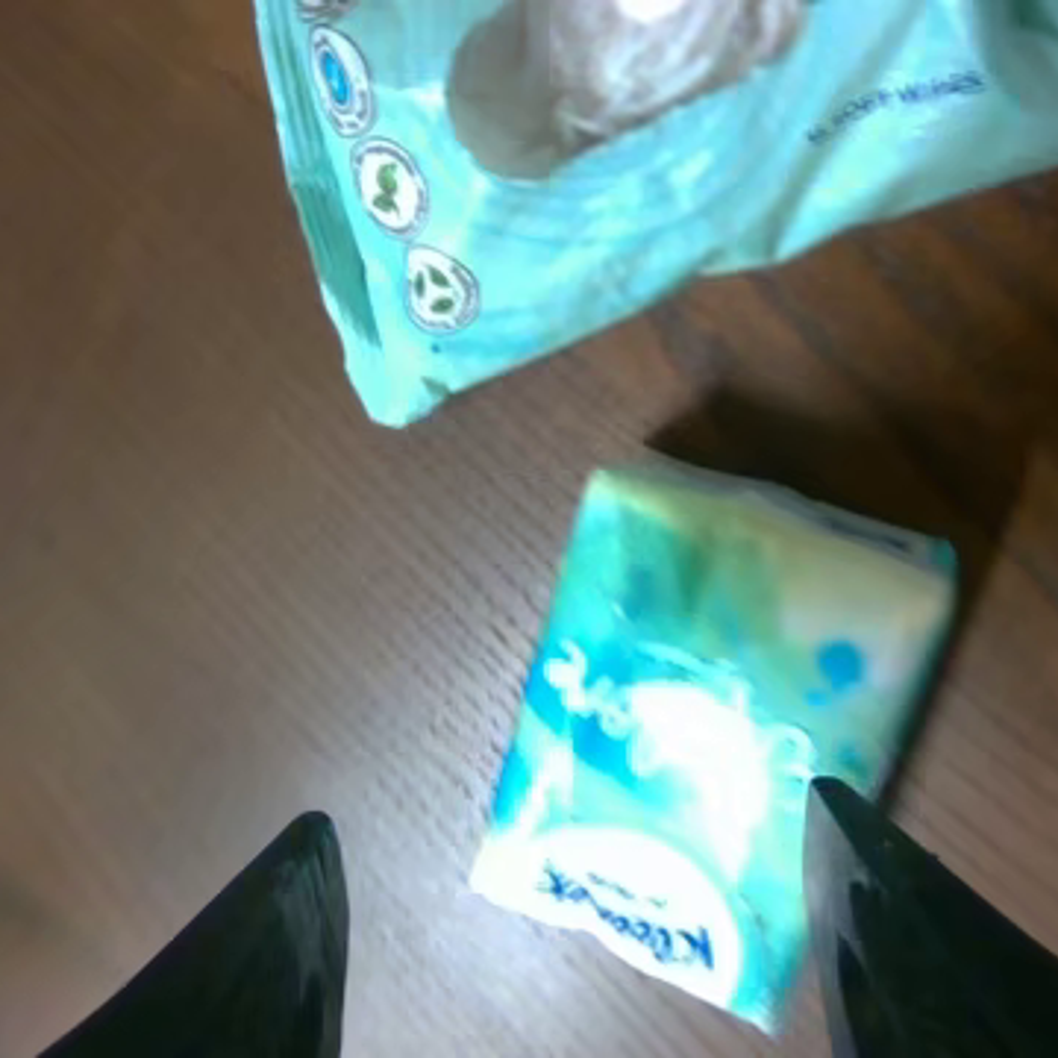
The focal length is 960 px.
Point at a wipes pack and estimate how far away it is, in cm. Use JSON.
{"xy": [747, 615], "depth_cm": 12.6}
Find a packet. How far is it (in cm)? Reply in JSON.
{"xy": [559, 157], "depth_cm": 12.1}
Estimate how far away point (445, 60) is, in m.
0.12
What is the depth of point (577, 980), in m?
0.18
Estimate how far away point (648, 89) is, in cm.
11.6
